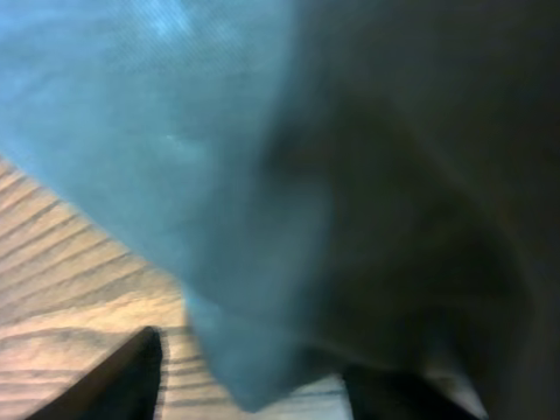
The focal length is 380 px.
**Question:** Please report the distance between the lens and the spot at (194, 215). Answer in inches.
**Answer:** 4.4 inches

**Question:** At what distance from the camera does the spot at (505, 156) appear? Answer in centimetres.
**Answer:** 9.1 centimetres

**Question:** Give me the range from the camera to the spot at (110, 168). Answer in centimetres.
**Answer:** 11.9 centimetres

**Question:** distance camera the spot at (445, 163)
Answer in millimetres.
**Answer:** 94 millimetres

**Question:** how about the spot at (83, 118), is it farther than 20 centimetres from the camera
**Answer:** No

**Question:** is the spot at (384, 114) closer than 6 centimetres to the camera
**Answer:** No

